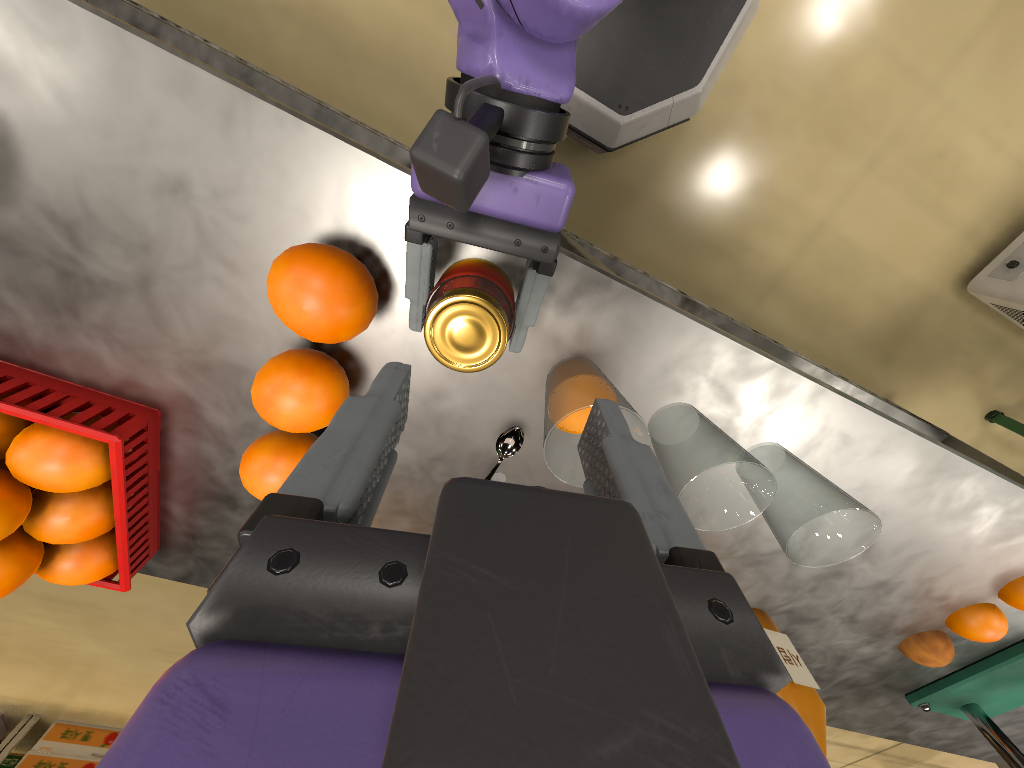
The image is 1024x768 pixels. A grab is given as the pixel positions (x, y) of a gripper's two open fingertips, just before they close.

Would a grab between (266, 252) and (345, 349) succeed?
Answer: Yes

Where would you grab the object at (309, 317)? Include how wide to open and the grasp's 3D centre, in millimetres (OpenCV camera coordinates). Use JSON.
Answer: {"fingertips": [[284, 239], [364, 339]], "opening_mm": 90, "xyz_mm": [-146, -72, 285]}

